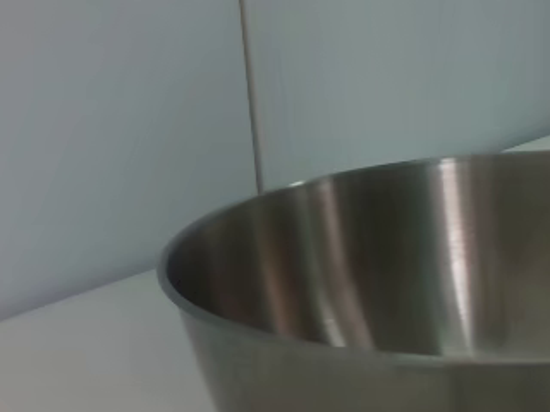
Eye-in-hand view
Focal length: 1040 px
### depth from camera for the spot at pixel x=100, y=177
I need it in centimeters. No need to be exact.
62cm.

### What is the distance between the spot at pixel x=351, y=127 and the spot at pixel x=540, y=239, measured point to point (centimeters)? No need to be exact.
38cm.

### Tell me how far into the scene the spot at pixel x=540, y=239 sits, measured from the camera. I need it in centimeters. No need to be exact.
41cm.

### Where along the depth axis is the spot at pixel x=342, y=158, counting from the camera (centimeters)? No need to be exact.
78cm.

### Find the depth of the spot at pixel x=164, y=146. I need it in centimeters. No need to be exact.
65cm.

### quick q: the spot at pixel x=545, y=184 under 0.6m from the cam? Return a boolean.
True

